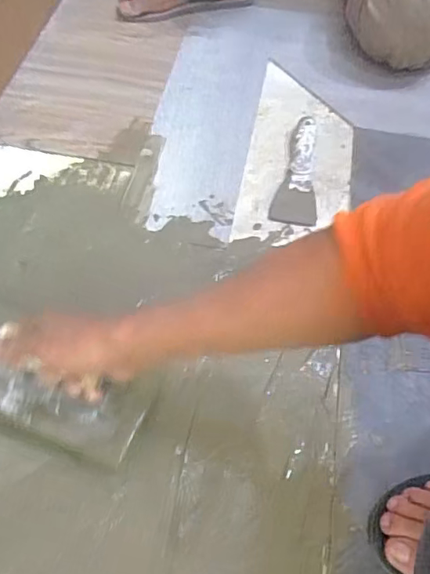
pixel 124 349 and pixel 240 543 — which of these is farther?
pixel 240 543

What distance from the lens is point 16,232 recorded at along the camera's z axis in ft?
2.266

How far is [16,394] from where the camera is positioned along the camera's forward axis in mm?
507

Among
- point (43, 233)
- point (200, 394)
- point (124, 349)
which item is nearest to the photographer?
point (124, 349)

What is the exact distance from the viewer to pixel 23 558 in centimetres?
45.5

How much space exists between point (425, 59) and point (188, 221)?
19.63 inches

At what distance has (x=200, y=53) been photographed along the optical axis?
36.55 inches

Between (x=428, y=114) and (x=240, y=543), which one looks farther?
(x=428, y=114)

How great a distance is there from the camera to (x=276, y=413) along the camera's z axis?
546 mm

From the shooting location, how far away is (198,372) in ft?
1.831

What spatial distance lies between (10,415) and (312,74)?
72.9 centimetres

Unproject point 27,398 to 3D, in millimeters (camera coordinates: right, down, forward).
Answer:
(-187, 111, 503)

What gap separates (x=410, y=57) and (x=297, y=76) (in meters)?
0.180

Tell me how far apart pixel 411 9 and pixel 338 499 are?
702 mm

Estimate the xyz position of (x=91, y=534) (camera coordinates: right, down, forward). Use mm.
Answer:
(-117, 233, 468)

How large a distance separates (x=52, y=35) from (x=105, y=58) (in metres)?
0.126

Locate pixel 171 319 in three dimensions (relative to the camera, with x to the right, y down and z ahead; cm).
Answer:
(-3.5, 2.7, 41.7)

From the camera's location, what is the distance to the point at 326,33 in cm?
100.1

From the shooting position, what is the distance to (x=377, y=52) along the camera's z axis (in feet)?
2.888

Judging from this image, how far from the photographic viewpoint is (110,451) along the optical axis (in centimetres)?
49.7

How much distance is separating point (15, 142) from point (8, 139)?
1.4cm

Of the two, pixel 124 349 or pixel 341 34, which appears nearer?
pixel 124 349

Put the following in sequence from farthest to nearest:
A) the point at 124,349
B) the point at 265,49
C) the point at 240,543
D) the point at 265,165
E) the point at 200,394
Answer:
the point at 265,49 → the point at 265,165 → the point at 200,394 → the point at 240,543 → the point at 124,349
